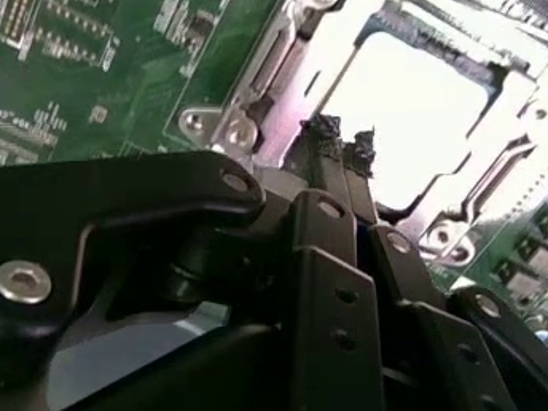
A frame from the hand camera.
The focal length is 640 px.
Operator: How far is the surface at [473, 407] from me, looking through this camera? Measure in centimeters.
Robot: ~8.0 centimeters.
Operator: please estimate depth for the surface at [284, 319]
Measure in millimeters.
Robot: ~88 millimeters.
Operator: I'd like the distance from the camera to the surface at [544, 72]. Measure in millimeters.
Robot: ~172 millimeters.
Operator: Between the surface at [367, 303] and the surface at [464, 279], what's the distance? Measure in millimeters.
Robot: ~127 millimeters.
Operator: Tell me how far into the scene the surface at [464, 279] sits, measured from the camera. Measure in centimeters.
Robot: ~20.9 centimeters.
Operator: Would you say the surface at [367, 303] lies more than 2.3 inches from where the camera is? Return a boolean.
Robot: True
